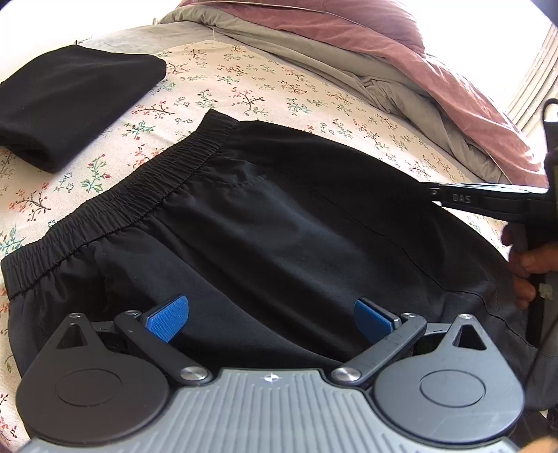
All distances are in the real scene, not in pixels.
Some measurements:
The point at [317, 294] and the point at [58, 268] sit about 0.186 meters from each other.
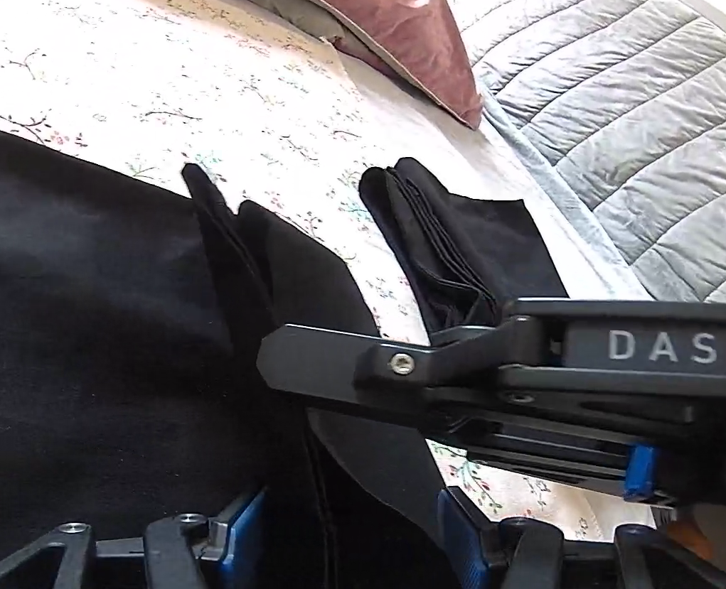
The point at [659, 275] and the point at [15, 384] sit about 0.860 meters from each other.
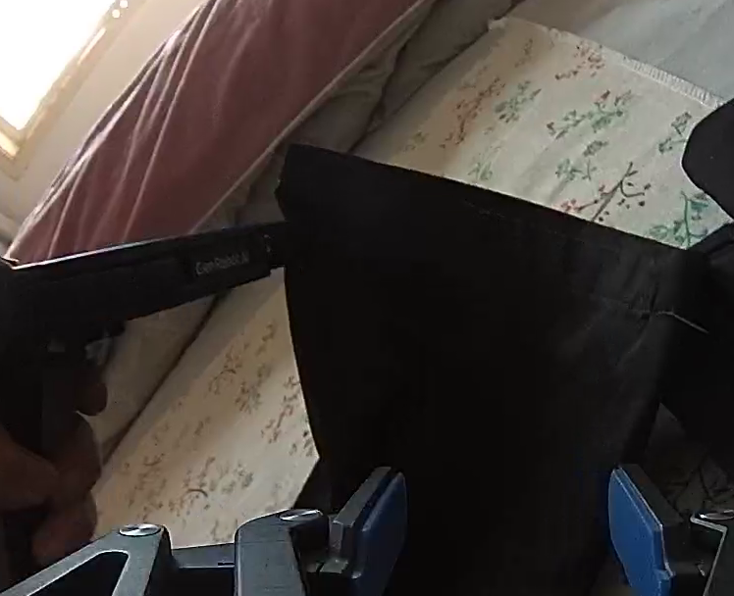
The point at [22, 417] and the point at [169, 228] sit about 0.418 meters from each other.
